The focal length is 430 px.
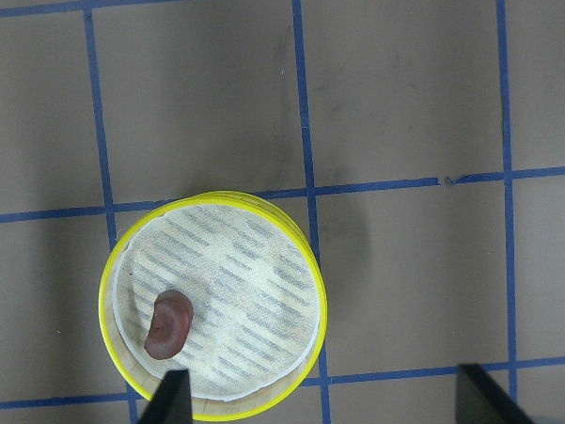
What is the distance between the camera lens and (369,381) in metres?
0.54

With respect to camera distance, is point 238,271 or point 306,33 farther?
point 306,33

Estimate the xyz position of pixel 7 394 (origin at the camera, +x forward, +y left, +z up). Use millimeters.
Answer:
(551, 347, -231)

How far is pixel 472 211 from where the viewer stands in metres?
0.52

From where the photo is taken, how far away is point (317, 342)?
0.41m

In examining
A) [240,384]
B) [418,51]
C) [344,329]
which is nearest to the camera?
[240,384]

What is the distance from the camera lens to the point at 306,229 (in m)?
0.53

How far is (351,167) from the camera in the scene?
1.698ft

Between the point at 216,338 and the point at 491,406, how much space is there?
14.32 inches

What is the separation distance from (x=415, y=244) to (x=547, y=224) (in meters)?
0.16

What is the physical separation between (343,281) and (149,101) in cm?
31.6

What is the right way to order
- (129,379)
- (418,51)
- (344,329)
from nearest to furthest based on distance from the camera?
(129,379), (418,51), (344,329)

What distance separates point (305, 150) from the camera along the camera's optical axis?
1.695 ft

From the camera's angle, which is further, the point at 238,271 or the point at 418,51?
the point at 418,51

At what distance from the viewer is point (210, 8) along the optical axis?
50.2 centimetres

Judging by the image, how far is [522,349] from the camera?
53.6cm

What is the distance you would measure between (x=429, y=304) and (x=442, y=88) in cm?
26.0

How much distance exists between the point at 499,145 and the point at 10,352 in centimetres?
65.1

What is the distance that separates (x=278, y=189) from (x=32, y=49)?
1.081ft

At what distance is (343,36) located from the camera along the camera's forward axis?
503 mm

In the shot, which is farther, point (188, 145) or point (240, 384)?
point (188, 145)

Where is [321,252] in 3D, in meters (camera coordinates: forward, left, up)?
(0.528, -0.048, -0.049)

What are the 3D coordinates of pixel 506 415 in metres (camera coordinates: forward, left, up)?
(0.112, -0.058, -0.053)
